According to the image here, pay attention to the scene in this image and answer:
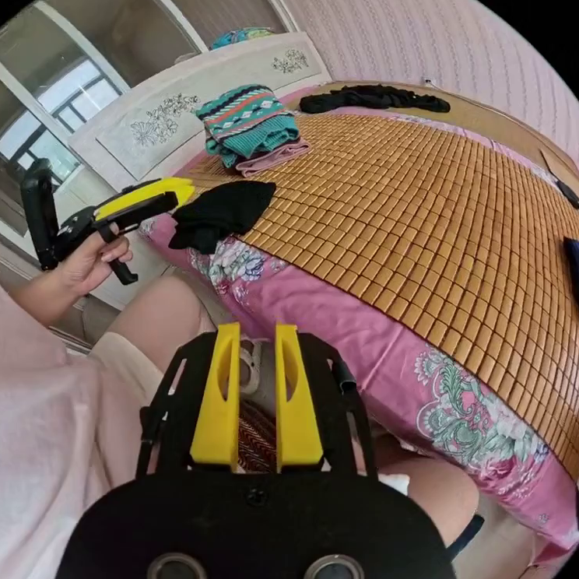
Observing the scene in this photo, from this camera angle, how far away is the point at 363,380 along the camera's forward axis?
31.1 cm

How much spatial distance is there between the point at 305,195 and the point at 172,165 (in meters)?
0.925

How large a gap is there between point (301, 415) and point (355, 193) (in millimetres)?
556

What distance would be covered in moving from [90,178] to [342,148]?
1.237 meters

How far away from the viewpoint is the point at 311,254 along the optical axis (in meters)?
0.442

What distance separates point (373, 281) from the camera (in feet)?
1.232

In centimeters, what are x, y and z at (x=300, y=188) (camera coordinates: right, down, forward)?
(3.6, -27.6, 57.4)

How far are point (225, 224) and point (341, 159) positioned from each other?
0.414 meters

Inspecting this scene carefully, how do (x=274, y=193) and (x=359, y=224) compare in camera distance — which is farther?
(x=274, y=193)

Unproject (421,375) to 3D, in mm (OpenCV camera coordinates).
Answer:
(201, 118, 279)

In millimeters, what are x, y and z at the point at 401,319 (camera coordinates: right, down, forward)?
(182, 42, 326)

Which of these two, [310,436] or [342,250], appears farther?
[342,250]

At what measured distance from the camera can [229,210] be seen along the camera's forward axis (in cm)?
55.5

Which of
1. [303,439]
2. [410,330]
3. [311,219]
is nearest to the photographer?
[303,439]

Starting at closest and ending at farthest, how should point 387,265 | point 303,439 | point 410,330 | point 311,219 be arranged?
point 303,439 < point 410,330 < point 387,265 < point 311,219

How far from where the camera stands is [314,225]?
48.8 cm

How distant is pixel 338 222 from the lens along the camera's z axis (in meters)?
0.471

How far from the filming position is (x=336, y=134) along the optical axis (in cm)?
73.8

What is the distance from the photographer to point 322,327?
36.3 centimetres

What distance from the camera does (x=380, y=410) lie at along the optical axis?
304mm

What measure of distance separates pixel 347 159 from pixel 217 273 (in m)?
0.522

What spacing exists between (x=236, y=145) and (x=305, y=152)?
232mm
